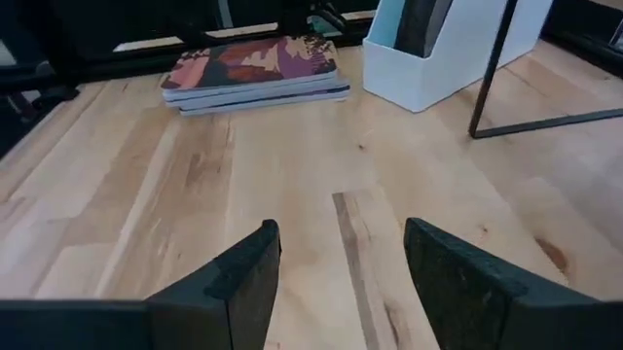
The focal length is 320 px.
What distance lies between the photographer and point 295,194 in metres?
0.273

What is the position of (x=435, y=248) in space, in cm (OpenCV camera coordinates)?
(3.2, 1.9, 8.4)

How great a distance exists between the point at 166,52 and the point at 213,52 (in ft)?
0.364

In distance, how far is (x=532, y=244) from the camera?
0.707ft

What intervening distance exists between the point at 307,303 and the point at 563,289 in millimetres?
160

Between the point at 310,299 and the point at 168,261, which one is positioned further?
the point at 168,261

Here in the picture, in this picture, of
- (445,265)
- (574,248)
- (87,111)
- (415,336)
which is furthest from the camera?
(87,111)

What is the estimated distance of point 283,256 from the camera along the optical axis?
0.228 m

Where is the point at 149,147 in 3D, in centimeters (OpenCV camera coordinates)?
(-18.5, -3.2, 35.0)

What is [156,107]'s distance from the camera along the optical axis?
0.421m

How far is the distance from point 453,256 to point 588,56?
48.7cm

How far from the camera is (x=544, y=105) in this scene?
340 mm

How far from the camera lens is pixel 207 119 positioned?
0.384 m

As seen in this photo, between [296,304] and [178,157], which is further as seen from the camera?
[178,157]

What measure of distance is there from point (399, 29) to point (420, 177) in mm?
188

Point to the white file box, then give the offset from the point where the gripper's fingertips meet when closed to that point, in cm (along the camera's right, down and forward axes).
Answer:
(458,44), offset (14.3, -16.0, 22.7)

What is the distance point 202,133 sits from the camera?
14.19 inches

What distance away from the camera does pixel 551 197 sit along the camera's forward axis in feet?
0.801
